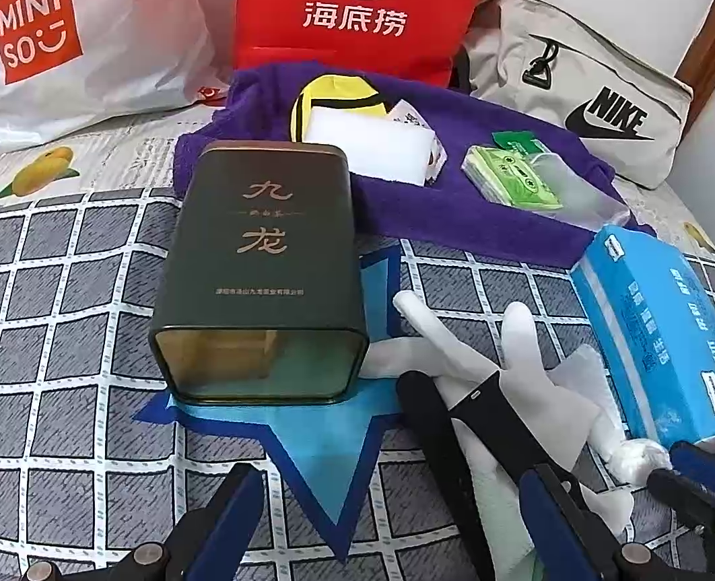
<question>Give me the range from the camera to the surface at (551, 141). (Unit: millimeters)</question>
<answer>397</answer>
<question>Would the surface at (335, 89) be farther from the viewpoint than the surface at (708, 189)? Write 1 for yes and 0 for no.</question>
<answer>0</answer>
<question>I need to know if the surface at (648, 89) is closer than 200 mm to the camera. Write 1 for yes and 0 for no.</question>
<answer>0</answer>
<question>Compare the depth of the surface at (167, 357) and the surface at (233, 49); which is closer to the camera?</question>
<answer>surface at (167, 357)</answer>
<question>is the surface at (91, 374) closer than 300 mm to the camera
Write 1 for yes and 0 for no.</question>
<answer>1</answer>
